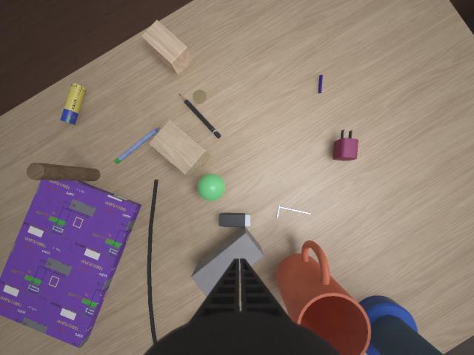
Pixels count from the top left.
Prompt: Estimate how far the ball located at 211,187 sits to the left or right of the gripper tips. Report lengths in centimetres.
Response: 4.0 to the left

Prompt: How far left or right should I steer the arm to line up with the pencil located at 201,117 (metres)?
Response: 0.063 to the left

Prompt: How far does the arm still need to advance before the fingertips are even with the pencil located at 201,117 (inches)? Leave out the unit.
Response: 5.3

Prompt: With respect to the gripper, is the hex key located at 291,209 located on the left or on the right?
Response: right

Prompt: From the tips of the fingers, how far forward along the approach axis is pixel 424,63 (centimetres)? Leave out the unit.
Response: 14.2

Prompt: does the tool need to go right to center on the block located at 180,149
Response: nope

